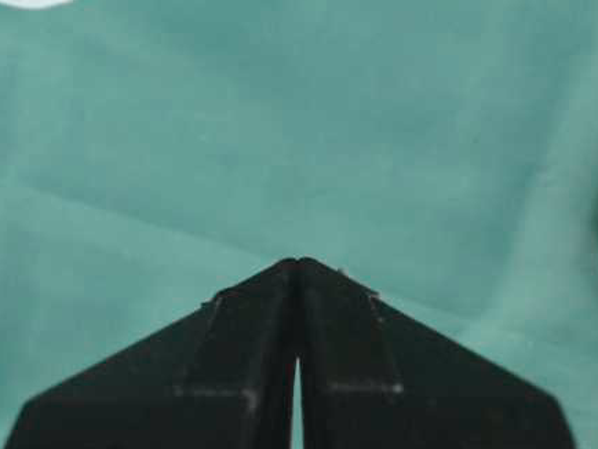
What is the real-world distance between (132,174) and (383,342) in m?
0.379

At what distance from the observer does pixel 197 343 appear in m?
0.105

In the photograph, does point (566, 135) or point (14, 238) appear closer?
point (566, 135)

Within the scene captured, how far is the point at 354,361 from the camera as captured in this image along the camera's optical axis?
0.099 metres

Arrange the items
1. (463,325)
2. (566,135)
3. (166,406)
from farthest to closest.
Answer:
(463,325) > (566,135) > (166,406)

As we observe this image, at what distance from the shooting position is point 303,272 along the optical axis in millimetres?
140

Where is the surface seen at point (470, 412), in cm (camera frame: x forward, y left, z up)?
(8.5, -1.6, -1.8)

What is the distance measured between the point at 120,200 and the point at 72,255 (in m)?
0.047

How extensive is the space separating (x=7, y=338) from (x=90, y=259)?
3.13 inches

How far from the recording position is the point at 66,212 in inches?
19.08

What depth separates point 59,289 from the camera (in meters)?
0.506

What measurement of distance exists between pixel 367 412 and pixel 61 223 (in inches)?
16.70

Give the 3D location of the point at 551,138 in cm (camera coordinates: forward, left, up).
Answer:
(42.5, -12.0, 4.1)

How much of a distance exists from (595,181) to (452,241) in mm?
75

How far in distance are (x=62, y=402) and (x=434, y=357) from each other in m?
0.040

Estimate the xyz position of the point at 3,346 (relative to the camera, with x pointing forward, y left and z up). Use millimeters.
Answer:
(528, 175, -72)

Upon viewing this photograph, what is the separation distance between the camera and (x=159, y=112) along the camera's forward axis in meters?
0.451

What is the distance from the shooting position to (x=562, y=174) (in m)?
0.432

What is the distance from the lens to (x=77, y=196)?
47.9 cm

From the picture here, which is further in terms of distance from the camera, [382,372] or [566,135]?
[566,135]

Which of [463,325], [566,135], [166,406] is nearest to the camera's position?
[166,406]

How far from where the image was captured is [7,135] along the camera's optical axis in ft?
1.544
